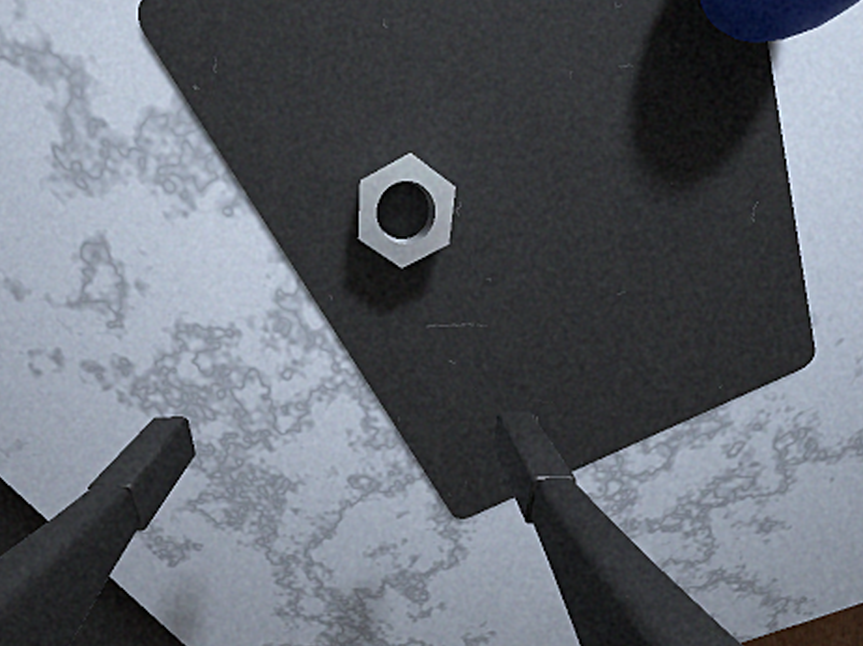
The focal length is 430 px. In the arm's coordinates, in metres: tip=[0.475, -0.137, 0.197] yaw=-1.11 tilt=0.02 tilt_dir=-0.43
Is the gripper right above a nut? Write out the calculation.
Nut: pixel (439, 210)
Going straight down, the gripper lands at: (356, 322)
Offset right in the image ~ 0.037 m
Offset up in the image ~ 0.052 m
Image right, in the arm's axes = (cos(yaw), sin(yaw)) = (cos(-1.11), sin(-1.11)) = (0.445, -0.896)
Image up, in the arm's axes = (-sin(yaw), cos(yaw)) = (0.896, 0.445)
Move = offset right * image right + offset up * image up = 0.037 * (0.445, -0.896) + 0.052 * (0.896, 0.445) = (0.063, -0.010) m
Goal = tip + move = (0.475, -0.137) + (0.063, -0.010) = (0.538, -0.147) m
Length of the move = sqrt(0.063**2 + (-0.010)**2) = 0.064 m
Lined up (within 0.02 m)? 0.064 >= 0.02, so no
